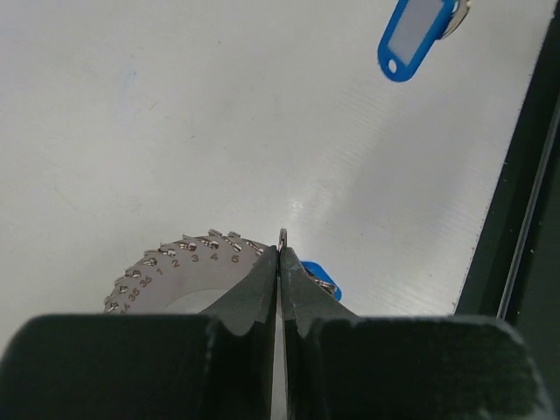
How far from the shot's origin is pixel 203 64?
287 mm

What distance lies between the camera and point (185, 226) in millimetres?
236

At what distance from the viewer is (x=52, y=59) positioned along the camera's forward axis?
0.278 m

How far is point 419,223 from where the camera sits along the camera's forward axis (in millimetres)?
249

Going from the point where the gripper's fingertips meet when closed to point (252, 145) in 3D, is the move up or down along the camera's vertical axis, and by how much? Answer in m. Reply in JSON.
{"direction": "up", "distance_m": 0.070}

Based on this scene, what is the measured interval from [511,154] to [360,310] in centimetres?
18.6

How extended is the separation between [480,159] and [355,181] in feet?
0.353

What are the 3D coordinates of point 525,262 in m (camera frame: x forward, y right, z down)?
(0.247, 0.177, 0.034)

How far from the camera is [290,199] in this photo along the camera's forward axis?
0.815 ft

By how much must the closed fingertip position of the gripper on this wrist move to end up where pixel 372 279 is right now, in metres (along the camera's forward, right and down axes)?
(0.083, 0.063, 0.026)

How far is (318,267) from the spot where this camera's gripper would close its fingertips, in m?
0.087

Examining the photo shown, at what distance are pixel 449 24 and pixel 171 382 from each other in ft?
0.513

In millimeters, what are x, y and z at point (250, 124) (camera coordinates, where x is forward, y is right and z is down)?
(268, -24, -71)

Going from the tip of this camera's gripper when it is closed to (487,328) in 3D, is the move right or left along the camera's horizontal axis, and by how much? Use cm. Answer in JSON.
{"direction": "right", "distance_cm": 2.2}

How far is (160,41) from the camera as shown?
0.959ft

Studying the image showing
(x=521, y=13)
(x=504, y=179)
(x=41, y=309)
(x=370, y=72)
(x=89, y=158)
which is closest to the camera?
(x=41, y=309)

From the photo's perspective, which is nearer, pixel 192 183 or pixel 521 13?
pixel 192 183

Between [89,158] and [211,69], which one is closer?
[89,158]

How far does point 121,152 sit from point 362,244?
0.188 metres

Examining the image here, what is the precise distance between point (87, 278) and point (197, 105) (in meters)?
0.150

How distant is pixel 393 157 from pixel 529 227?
11.6cm

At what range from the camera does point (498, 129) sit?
0.935 feet

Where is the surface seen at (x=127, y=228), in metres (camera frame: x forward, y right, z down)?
(0.232, -0.105, 0.009)

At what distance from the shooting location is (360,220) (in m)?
0.246

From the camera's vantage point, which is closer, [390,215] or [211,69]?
[390,215]

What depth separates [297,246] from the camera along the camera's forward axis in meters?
0.236

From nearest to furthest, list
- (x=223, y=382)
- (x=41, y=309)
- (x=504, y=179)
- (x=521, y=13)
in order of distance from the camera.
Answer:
(x=223, y=382) → (x=41, y=309) → (x=504, y=179) → (x=521, y=13)
